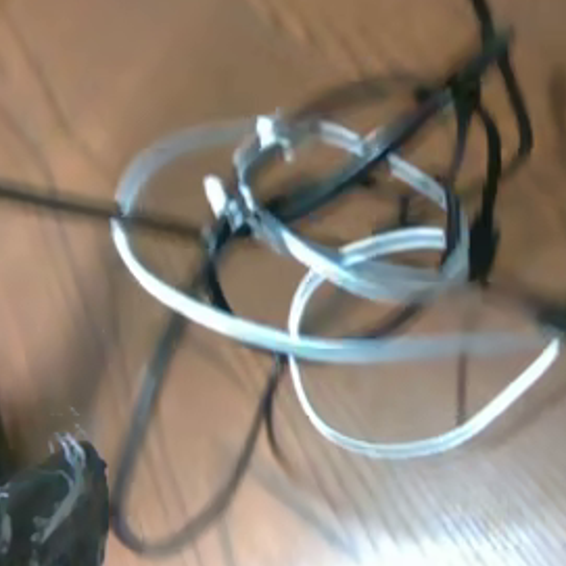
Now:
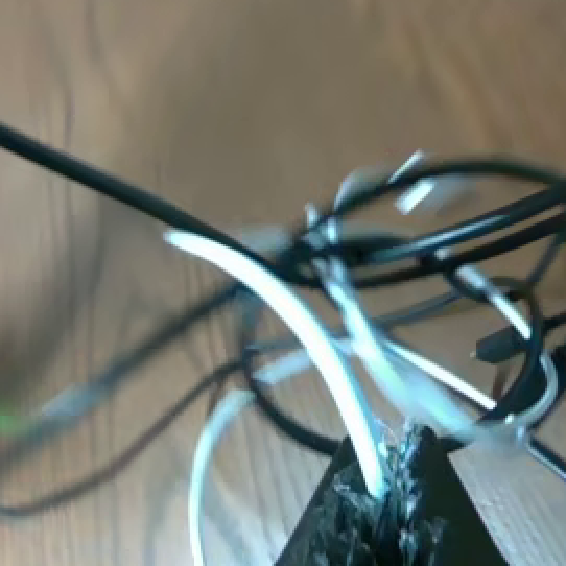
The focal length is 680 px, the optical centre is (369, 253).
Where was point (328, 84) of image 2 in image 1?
[287, 106]
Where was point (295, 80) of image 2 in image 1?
[256, 109]
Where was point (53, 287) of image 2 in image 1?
[76, 340]
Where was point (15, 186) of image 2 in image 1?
[16, 263]
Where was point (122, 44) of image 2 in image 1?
[86, 114]
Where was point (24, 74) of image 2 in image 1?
out of view
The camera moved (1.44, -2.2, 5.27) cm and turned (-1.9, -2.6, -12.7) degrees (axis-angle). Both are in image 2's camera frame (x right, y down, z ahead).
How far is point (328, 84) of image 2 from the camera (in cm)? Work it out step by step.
Match in image 1: (287, 106)
Lens distortion: small
Corrected for the turn = (287, 106) rotated by (1.9, 2.6, 12.7) degrees = (354, 72)
Parallax in x = 354 - 328 = 26 px
Pixels from centre = 354 - 369 = -15 px
Depth = (focal length × move right - pixels from centre × move ahead) / parallax = (680 × 1.44 - (-15) × 5.27) / 26 = (979.2 - (-79.05)) / 26 = 1058.25 / 26 = 40.7 cm
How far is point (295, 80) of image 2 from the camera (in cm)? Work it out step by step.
Match in image 1: (256, 109)
Lens distortion: small
Corrected for the turn = (256, 109) rotated by (1.9, 2.6, 12.7) degrees = (323, 68)
Parallax in x = 323 - 295 = 28 px
Pixels from centre = 323 - 369 = -46 px
Depth = (focal length × move right - pixels from centre × move ahead) / parallax = (680 × 1.44 - (-46) × 5.27) / 28 = (979.2 - (-242.42)) / 28 = 1221.62 / 28 = 43.6 cm
